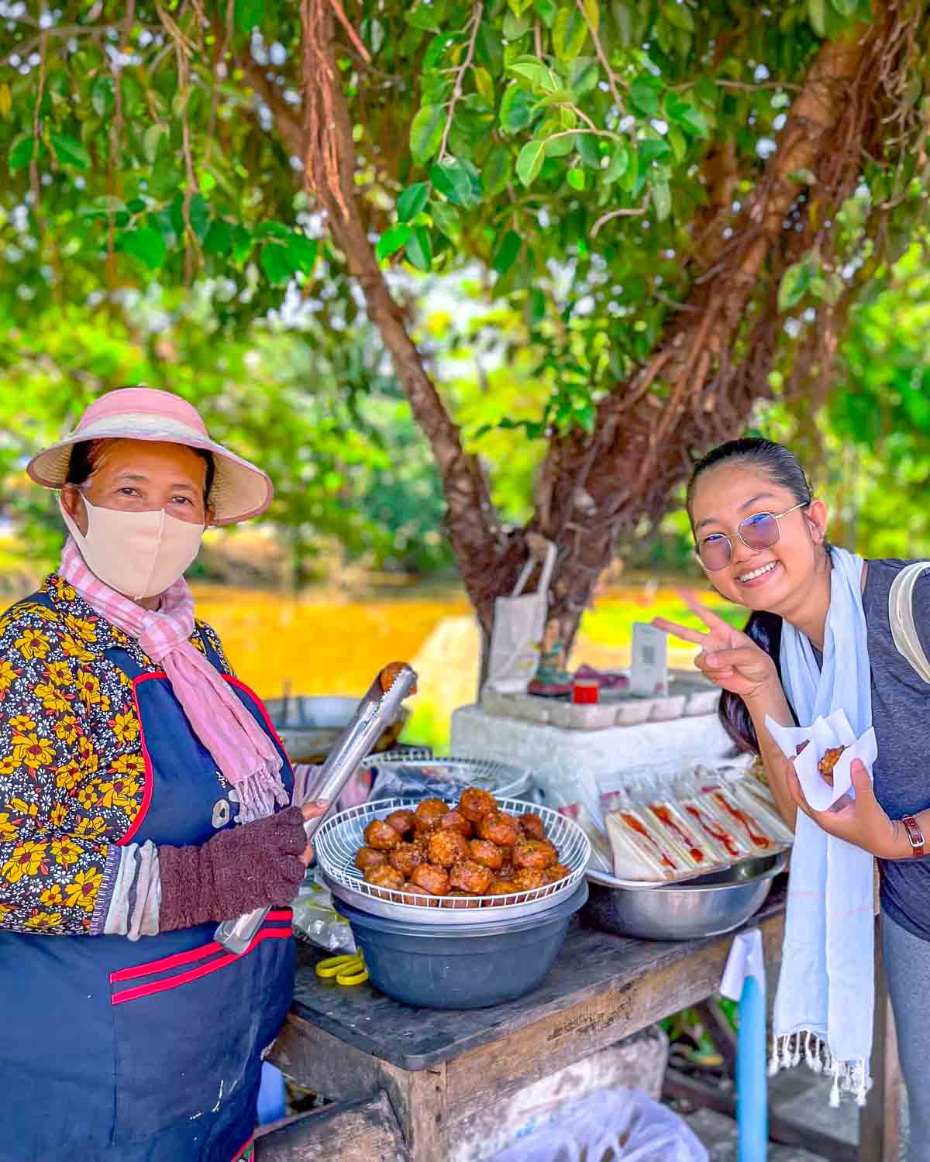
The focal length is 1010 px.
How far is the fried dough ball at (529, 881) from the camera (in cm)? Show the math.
Endpoints: (515, 882), (548, 882)
Physical size ~ 5.8 cm
Apparent size = 548 - 515 = 33 px
Distance from the camera = focal length * physical size / apparent size = 1010 * 5.8 / 33 = 177.5 cm
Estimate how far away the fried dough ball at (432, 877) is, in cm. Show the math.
Endpoints: (410, 879), (448, 879)
Physical size ~ 6.6 cm
Apparent size = 448 - 410 = 38 px
Distance from the camera = focal length * physical size / apparent size = 1010 * 6.6 / 38 = 175.4 cm
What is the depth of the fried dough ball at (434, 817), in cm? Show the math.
Endpoints: (414, 814), (449, 814)
Physical size ~ 6.8 cm
Apparent size = 449 - 414 = 35 px
Distance from the camera = focal length * physical size / apparent size = 1010 * 6.8 / 35 = 196.2 cm
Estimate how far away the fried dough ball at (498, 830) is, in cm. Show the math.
Endpoints: (477, 829), (519, 829)
Physical size ~ 7.7 cm
Apparent size = 519 - 477 = 42 px
Distance from the camera = focal length * physical size / apparent size = 1010 * 7.7 / 42 = 185.2 cm
